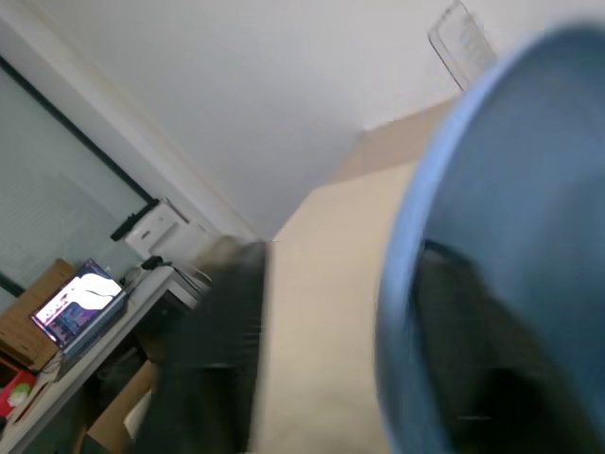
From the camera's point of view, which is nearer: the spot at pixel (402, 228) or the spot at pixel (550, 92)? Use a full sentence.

Of the spot at pixel (402, 228) and the spot at pixel (550, 92), the camera is closer to the spot at pixel (402, 228).

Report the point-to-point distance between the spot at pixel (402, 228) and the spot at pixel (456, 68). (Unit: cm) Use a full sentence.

A straight line from the spot at pixel (402, 228) to the spot at pixel (456, 68) would be 63 cm long.

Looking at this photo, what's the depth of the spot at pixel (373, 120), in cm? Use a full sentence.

The distance between the lens and the spot at pixel (373, 120) is 86 cm.

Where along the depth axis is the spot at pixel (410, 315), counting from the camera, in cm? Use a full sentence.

From the viewpoint of this photo, the spot at pixel (410, 315) is 8 cm away.

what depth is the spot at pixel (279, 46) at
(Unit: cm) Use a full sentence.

The spot at pixel (279, 46) is at a depth of 85 cm.

